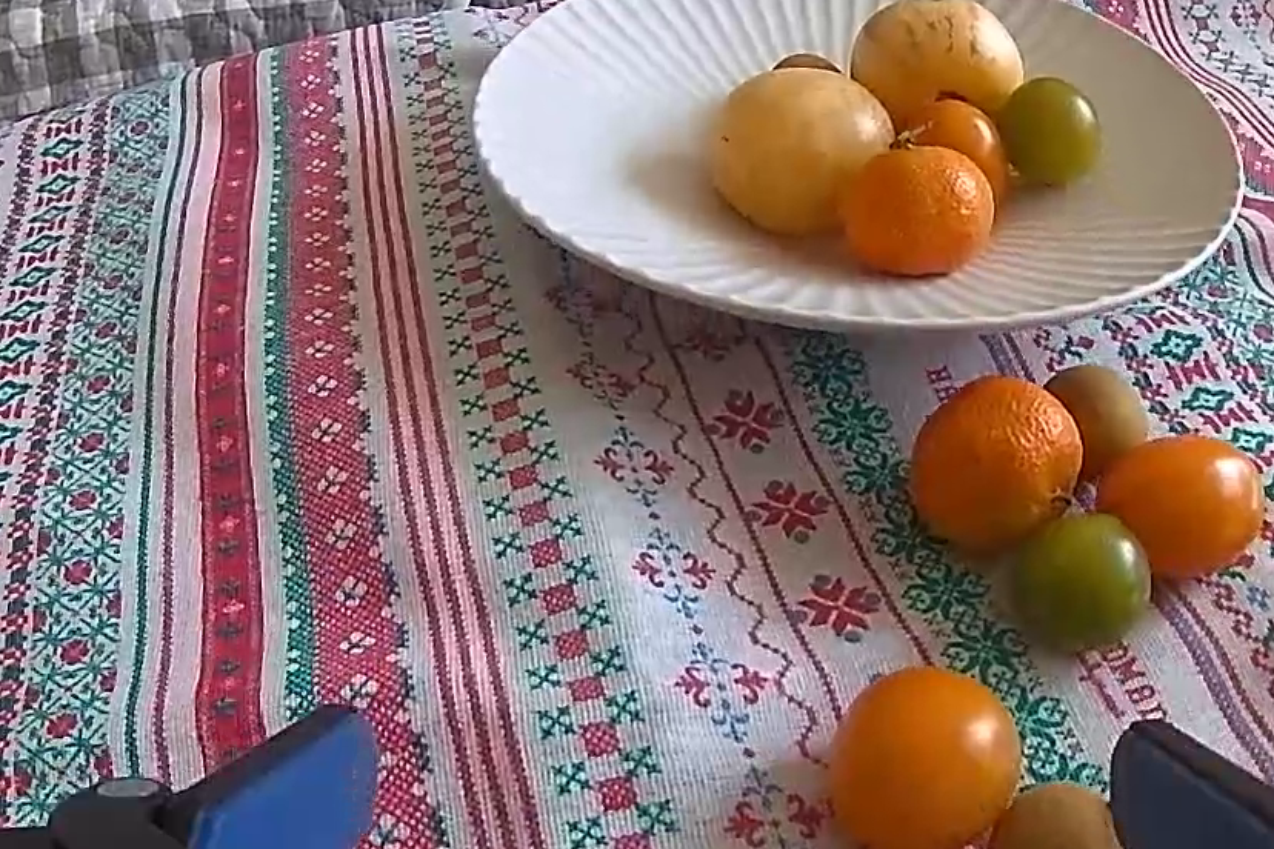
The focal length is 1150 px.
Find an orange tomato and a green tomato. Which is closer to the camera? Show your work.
Orange tomato: pixel (928, 742), depth ≈ 18.3 cm
Green tomato: pixel (1082, 575), depth ≈ 21.4 cm
Depths: 18.3 < 21.4
Answer: orange tomato
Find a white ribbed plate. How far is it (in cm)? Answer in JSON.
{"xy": [594, 111], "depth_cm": 31.8}
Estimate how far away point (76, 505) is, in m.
0.236
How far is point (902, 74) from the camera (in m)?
0.307
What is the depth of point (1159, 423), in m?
0.272
